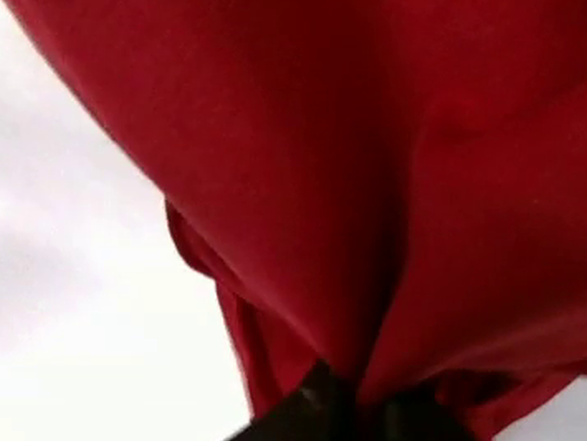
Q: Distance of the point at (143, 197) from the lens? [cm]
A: That's 18.4cm.
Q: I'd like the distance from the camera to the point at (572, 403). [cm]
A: I'd estimate 15.2cm.
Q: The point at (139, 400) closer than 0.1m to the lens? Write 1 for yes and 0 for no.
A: 0
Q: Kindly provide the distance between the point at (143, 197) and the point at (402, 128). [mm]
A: Estimated: 81mm.
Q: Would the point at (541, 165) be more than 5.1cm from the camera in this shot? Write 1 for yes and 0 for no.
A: 1
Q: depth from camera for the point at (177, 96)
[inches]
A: 4.9in.
